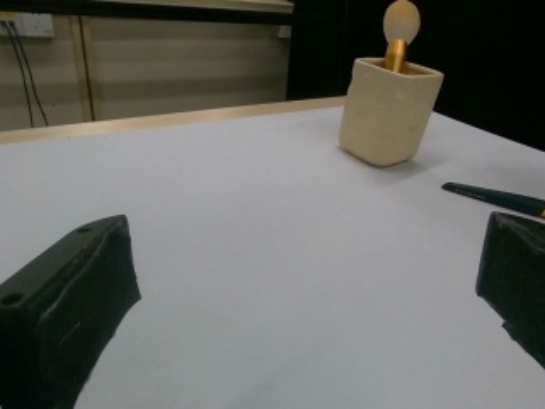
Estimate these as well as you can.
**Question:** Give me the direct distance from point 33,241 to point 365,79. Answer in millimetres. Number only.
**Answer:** 353

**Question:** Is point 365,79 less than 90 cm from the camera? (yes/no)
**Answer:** yes

